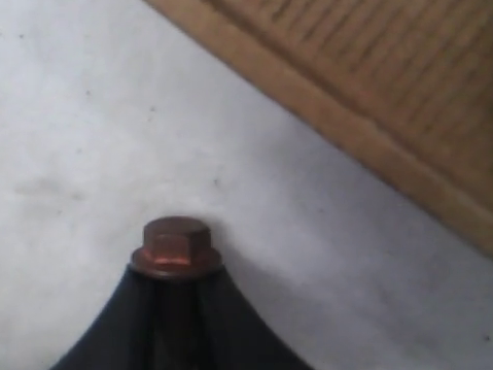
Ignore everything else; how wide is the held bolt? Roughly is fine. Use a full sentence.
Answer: Side to side, the width of the held bolt is about 2 cm.
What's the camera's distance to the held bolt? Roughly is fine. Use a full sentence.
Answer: Looking through the camera, the held bolt is about 11 cm away.
